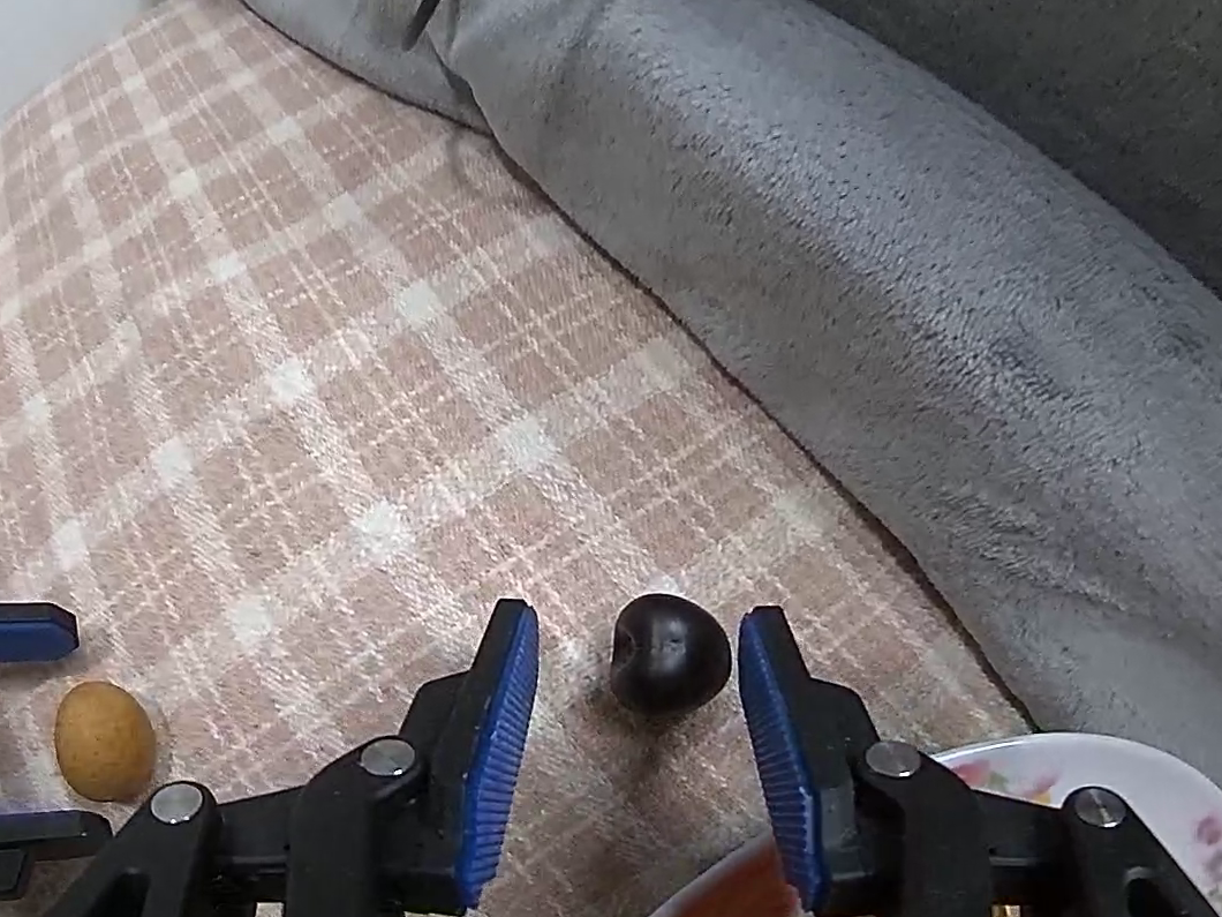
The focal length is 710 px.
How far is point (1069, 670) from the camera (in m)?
0.122
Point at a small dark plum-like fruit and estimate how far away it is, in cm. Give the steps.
Pixel: (668, 652)
Edges: (665, 717), (677, 596)
Apparent size = sqrt((677 - 665)**2 + (717 - 596)**2) = 122 px
Actual size ~ 2.3 cm
Distance from the camera = focal length * actual size / apparent size = 710 * 2.3 / 122 = 13.4 cm
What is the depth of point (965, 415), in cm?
11.9
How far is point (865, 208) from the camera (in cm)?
11.9
